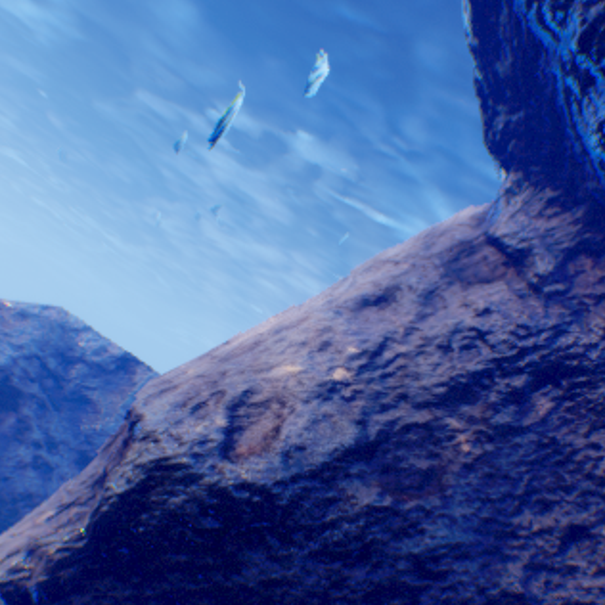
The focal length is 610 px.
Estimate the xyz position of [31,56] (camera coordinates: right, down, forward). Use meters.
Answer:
(-8.49, -7.56, 20.20)

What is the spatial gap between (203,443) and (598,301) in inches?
111

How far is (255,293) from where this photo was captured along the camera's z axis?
34.0m

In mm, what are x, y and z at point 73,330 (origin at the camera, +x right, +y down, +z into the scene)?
(-3181, 426, 8514)

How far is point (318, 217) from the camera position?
66.8 ft

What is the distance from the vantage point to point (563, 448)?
396 centimetres

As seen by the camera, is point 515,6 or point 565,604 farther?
point 515,6

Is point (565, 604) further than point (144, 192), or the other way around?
point (144, 192)

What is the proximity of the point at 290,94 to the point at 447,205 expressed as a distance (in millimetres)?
4673

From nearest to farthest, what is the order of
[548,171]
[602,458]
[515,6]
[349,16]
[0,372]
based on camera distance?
[602,458], [515,6], [548,171], [0,372], [349,16]

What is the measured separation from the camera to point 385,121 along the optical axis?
13918mm

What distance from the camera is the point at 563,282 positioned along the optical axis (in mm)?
4409

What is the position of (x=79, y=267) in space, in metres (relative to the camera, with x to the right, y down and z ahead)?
(-21.11, -3.04, 58.66)

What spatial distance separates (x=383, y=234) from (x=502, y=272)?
1453 centimetres

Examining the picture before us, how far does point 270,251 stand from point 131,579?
22.6 meters

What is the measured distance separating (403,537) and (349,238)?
17355mm

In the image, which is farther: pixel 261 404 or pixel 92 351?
pixel 92 351

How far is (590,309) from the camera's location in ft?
13.9

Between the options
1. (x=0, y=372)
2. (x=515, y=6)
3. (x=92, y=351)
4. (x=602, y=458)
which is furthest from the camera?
(x=92, y=351)

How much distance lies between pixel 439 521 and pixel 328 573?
779 mm

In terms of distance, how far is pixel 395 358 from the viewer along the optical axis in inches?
169

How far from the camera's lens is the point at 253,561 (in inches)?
140

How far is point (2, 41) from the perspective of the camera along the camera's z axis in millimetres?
20218
